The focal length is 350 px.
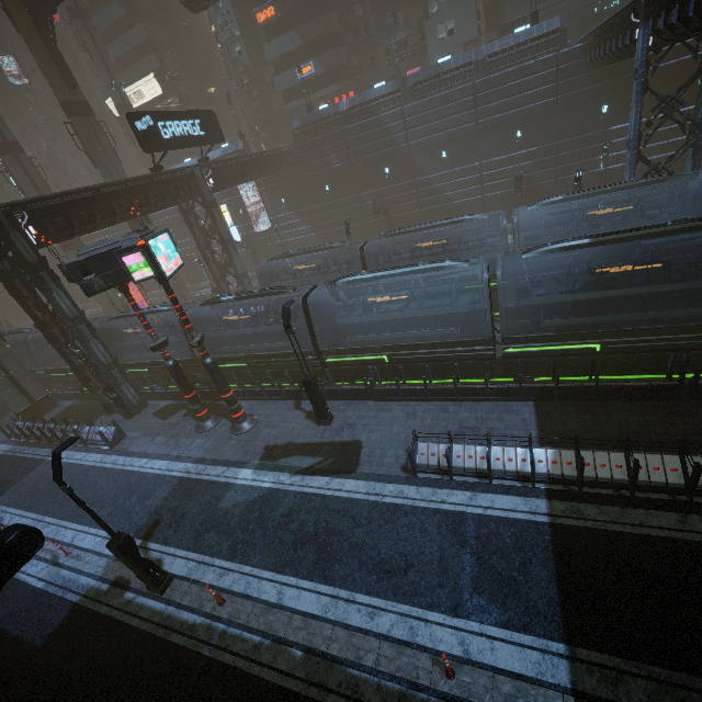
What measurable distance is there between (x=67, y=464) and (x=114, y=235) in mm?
42911

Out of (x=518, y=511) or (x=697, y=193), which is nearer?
(x=518, y=511)

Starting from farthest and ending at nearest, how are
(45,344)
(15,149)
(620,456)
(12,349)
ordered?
1. (15,149)
2. (12,349)
3. (45,344)
4. (620,456)

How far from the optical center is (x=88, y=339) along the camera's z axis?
62.6 ft

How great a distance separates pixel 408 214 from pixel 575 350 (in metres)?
26.5

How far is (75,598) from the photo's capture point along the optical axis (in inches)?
460

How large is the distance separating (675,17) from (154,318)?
42135 mm

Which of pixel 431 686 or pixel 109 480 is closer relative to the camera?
pixel 431 686

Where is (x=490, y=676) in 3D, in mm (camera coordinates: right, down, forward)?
(2918, 6786, 7324)

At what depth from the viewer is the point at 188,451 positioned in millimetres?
16859

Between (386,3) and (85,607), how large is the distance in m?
51.5

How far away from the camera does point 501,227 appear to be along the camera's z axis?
33.2 meters

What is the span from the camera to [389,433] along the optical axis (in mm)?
14156

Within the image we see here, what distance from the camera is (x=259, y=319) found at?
62.3ft

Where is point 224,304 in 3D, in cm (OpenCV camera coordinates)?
(-1234, -454, 3419)

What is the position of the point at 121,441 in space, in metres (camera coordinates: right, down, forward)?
(-12.64, 4.98, 19.31)

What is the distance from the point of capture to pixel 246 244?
42469mm

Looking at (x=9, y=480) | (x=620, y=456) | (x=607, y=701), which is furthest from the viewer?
(x=9, y=480)

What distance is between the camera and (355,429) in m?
14.9

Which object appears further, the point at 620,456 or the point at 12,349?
the point at 12,349

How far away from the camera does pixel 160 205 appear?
23.8 metres

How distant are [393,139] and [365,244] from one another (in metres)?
16.4

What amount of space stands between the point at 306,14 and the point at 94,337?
134 feet
